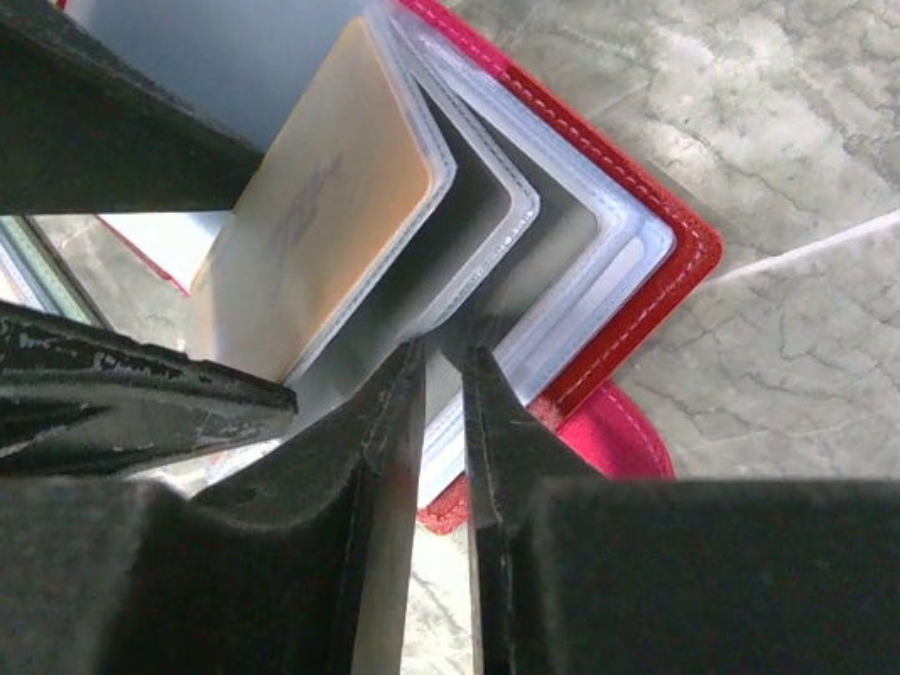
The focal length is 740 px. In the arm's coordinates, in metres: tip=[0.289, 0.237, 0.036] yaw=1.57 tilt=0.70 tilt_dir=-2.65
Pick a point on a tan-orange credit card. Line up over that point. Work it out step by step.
Tan-orange credit card: at (348, 184)
Where the gripper would land: (485, 319)
Error right in the image ≈ -0.012 m
Error up in the image ≈ 0.036 m
Image right, in the arm's axes = (cos(yaw), sin(yaw)) = (cos(1.57), sin(1.57)) = (0.001, 1.000)
Image up, in the arm's axes = (-sin(yaw), cos(yaw)) = (-1.000, 0.001)
Move = error right · image right + error up · image up = -0.012 · (0.001, 1.000) + 0.036 · (-1.000, 0.001) = (-0.036, -0.012) m
New position = tip + move = (0.289, 0.237) + (-0.036, -0.012) = (0.253, 0.225) m
Distance to move = √((-0.036)² + (-0.012)²) = 0.038 m
Lined up to begin with (within 0.02 m)? 0.038 ≥ 0.02, so no
